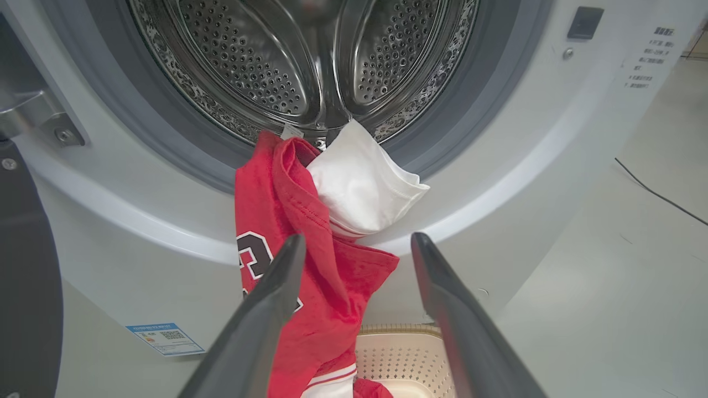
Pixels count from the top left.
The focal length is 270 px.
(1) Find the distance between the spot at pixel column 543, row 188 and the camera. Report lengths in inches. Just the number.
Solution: 9.7
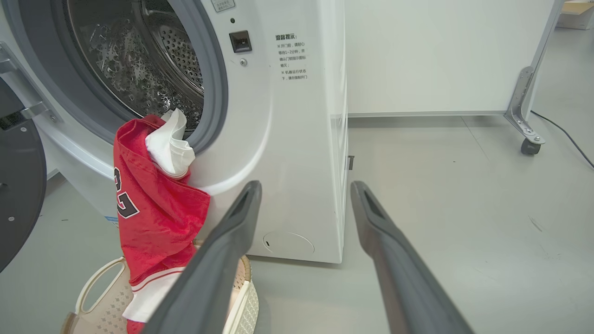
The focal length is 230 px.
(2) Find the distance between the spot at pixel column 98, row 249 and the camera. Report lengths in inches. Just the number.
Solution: 22.4
